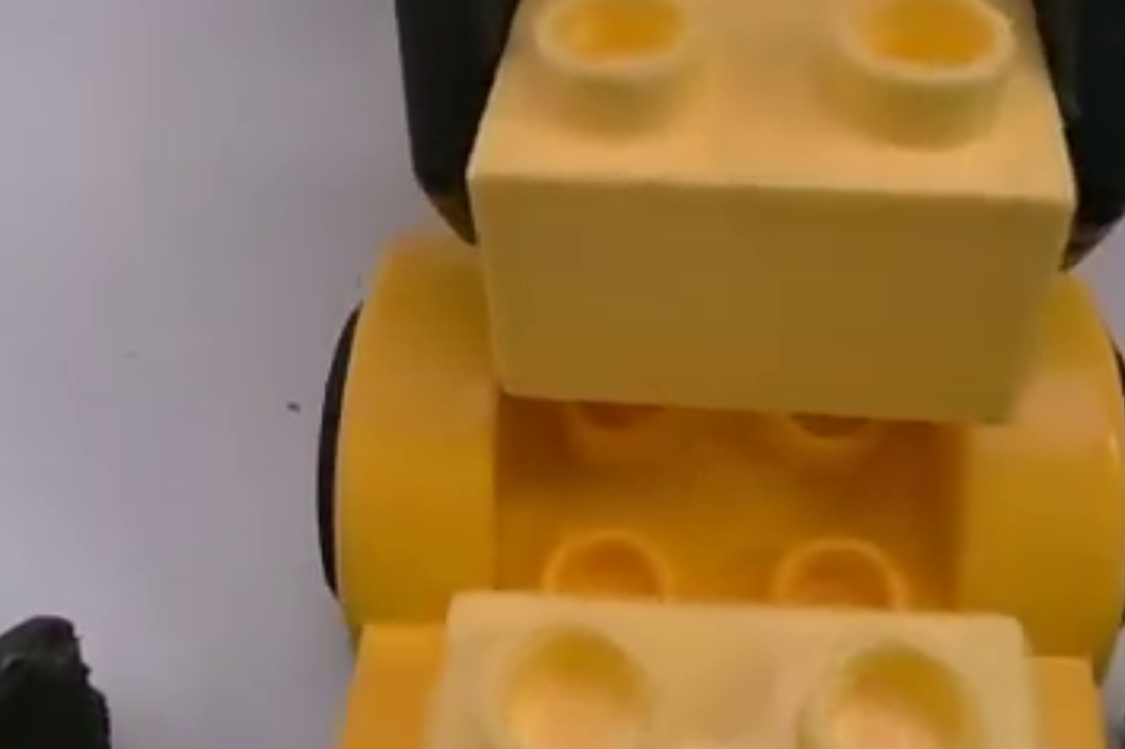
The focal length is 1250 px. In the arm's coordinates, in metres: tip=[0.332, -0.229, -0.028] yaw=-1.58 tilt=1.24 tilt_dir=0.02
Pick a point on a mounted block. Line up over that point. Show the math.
Mounted block: pixel (721, 741)
Spot straight below the gripper: (610, 693)
Error right in the image: about 0.008 m
Error up in the image: about -0.016 m
Image right, in the arm's axes = (cos(yaw), sin(yaw)) = (cos(-1.58), sin(-1.58)) = (-0.009, -1.000)
Image up, in the arm's axes = (-sin(yaw), cos(yaw)) = (1.000, -0.009)
Move = error right * image right + error up * image up = 0.008 * (-0.009, -1.000) + (-0.016) * (1.000, -0.009) = (-0.016, -0.008) m
Goal = tip + move = (0.332, -0.229) + (-0.016, -0.008) = (0.316, -0.237) m
Distance to move = sqrt((-0.016)^2 + (-0.008)^2) = 0.018 m
Already lined up (within 0.02 m)? 0.018 < 0.02, so yes
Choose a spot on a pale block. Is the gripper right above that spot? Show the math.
Pale block: pixel (772, 310)
Spot straight below the gripper: (610, 693)
Error right in the image: about 0.013 m
Error up in the image: about 0.006 m
Image right, in the arm's axes = (cos(yaw), sin(yaw)) = (cos(-1.58), sin(-1.58)) = (-0.009, -1.000)
Image up, in the arm's axes = (-sin(yaw), cos(yaw)) = (1.000, -0.009)
Move = error right * image right + error up * image up = 0.013 * (-0.009, -1.000) + 0.006 * (1.000, -0.009) = (0.006, -0.013) m
Goal = tip + move = (0.332, -0.229) + (0.006, -0.013) = (0.338, -0.242) m
Distance to move = sqrt(0.006^2 + (-0.013)^2) = 0.014 m
Lined up (within 0.02 m)? 0.014 < 0.02, so yes
